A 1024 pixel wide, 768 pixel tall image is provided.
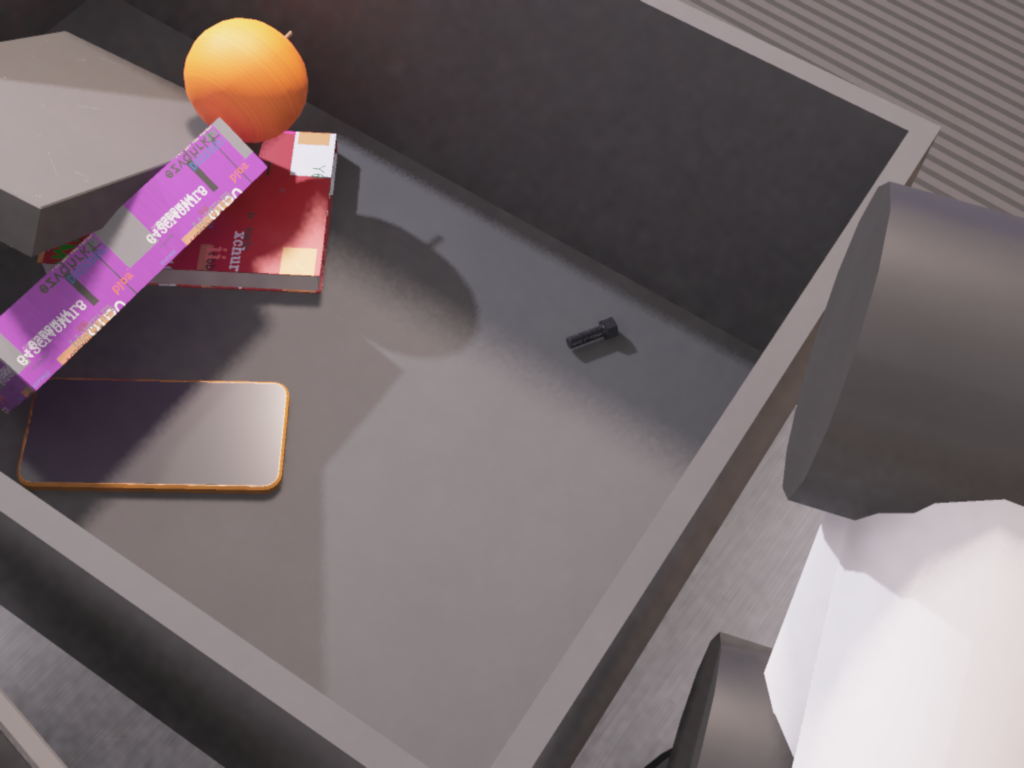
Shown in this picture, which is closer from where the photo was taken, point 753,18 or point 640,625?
point 640,625

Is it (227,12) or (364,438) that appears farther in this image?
(227,12)

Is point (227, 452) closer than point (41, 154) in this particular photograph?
No

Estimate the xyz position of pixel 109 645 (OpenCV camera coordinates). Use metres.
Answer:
(-0.181, 0.117, 0.561)

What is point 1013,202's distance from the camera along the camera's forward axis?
1863mm

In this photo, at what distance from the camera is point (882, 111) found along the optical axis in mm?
607

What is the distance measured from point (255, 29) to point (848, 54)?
1484 millimetres

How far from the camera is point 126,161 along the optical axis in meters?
0.690

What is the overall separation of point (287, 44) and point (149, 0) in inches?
8.45

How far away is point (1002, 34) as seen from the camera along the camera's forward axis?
2.053 meters

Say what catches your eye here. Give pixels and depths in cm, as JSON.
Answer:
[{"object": "box", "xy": [80, 137], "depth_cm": 69.6}, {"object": "bolt", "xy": [594, 333], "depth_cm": 78.0}]

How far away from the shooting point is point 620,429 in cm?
75.6

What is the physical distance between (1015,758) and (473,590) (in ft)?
1.210

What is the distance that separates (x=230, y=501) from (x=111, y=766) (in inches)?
6.13

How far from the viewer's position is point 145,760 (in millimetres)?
640

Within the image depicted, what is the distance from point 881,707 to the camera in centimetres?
38.0

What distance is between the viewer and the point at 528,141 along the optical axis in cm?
77.1

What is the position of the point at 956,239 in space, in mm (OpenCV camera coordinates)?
(132, -43, 371)
